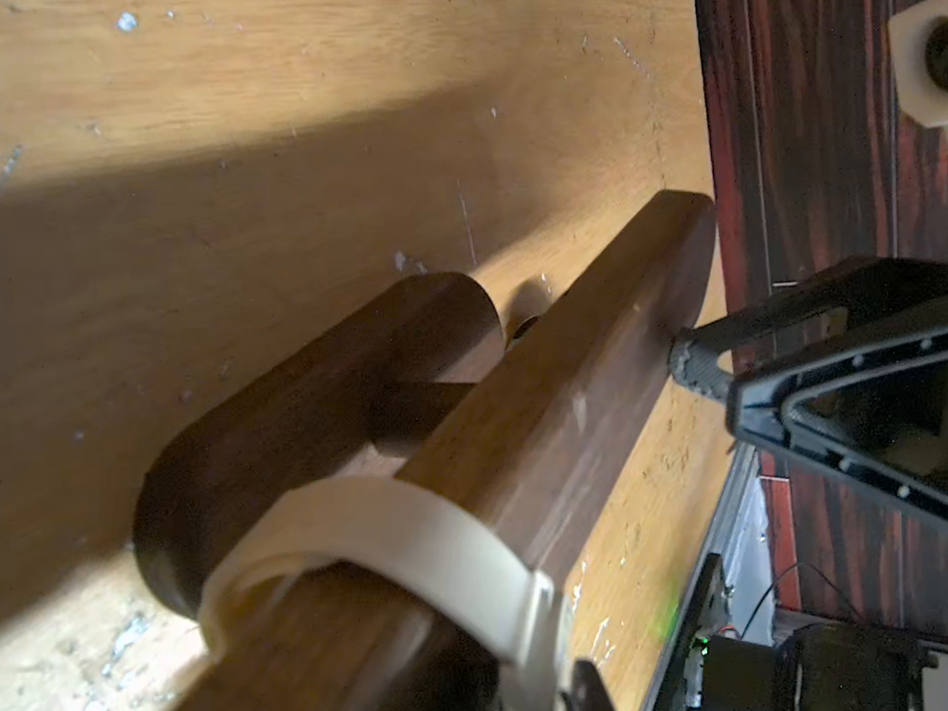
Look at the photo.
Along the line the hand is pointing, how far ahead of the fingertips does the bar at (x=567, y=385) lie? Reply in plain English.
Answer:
The gripper's remaining advance to be level with the bar at (x=567, y=385) is 0.041 m.
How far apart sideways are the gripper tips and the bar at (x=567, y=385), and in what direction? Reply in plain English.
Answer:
The left/right displacement of the bar at (x=567, y=385) relative to the tool tip is 0.010 m right.
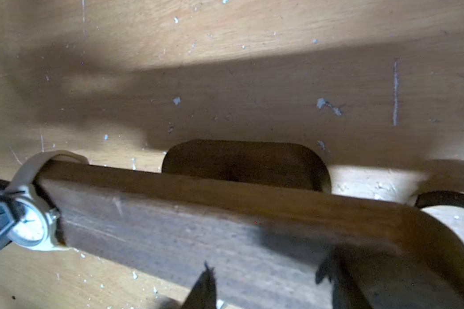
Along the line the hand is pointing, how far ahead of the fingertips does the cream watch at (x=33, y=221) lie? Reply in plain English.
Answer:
The gripper's remaining advance to be level with the cream watch at (x=33, y=221) is 0.064 m.
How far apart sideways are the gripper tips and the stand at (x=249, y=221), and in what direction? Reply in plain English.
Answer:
The left/right displacement of the stand at (x=249, y=221) relative to the tool tip is 0.006 m left.
